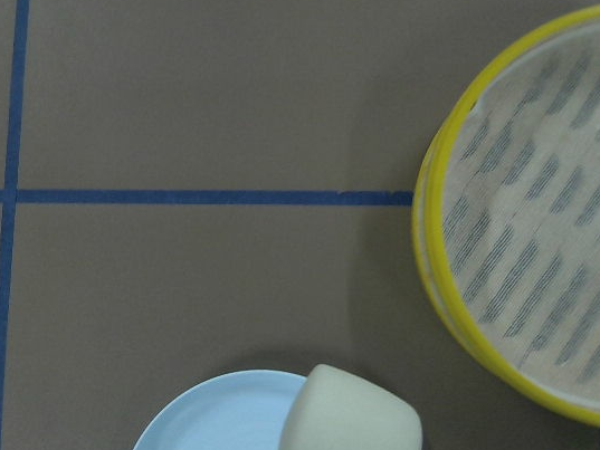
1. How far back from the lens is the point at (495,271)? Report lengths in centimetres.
roughly 30.6 cm
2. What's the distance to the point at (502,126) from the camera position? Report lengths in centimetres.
roughly 31.3 cm
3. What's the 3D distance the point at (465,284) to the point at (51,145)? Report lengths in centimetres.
roughly 29.7 cm
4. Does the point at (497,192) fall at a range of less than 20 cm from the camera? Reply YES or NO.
NO
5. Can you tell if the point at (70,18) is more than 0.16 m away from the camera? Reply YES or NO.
YES
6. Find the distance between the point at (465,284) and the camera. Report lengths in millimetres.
roughly 306 mm
